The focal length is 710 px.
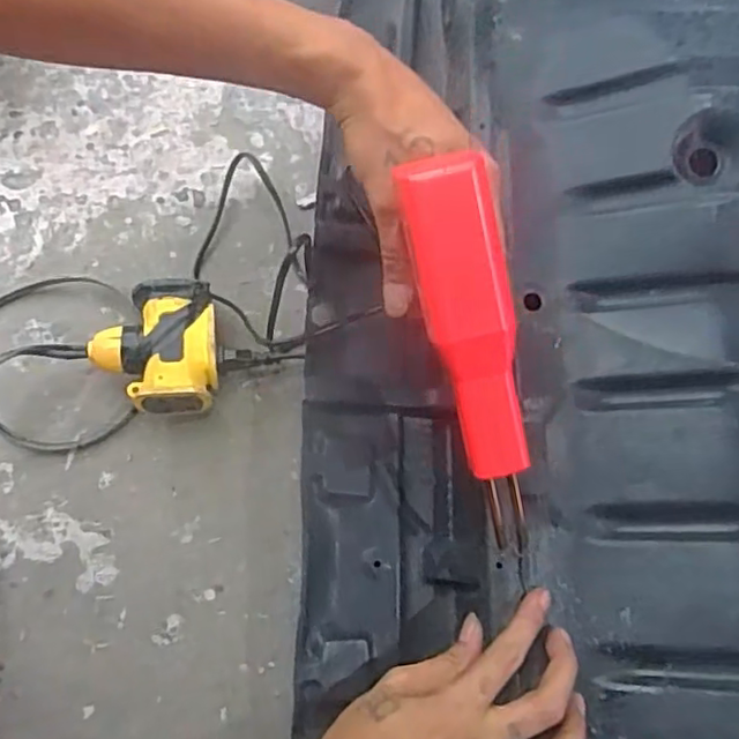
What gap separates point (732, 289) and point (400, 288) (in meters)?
0.22

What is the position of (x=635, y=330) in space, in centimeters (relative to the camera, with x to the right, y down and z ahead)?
(17.2, -2.5, 45.7)

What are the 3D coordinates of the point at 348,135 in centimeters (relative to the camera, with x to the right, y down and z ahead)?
(-1.1, -12.4, 37.4)

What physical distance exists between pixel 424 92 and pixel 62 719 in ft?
1.44

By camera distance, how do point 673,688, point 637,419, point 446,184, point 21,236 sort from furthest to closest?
point 21,236 > point 637,419 > point 673,688 > point 446,184

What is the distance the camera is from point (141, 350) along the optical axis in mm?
465

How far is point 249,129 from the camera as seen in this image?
0.56 m

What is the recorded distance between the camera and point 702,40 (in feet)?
1.54

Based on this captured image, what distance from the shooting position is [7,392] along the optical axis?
508mm

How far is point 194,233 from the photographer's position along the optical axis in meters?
0.54

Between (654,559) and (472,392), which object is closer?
(472,392)

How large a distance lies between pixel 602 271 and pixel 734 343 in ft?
0.30

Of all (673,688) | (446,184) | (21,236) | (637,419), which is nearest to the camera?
(446,184)

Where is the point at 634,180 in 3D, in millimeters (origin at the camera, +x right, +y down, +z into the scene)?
(175, -125, 468)

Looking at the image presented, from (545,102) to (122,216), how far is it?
32.4 cm

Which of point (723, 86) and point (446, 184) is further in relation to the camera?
point (723, 86)

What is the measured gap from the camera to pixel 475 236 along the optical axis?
1.107 feet

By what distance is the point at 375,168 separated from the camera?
0.38m

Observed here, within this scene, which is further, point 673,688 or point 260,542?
point 260,542

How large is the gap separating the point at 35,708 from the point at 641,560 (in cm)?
39.1

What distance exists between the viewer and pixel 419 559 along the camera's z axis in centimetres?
46.5

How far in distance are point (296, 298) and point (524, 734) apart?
318 millimetres

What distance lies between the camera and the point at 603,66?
488 mm
